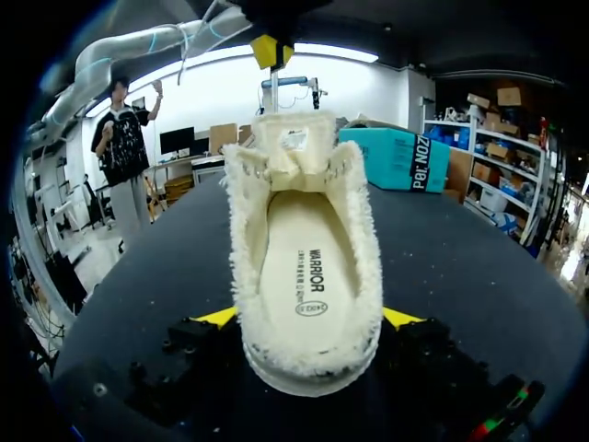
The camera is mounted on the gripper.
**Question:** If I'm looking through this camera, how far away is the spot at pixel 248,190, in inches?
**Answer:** Looks like 4.5 inches.

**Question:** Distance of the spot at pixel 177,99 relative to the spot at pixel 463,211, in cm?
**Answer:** It's about 380.8 centimetres.

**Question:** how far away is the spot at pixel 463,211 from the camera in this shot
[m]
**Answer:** It's 0.344 metres away.

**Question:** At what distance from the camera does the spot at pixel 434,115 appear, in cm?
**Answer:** It's about 270.2 centimetres away.

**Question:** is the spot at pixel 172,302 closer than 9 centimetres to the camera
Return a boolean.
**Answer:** false

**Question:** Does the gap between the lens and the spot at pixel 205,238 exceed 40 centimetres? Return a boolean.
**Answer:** false

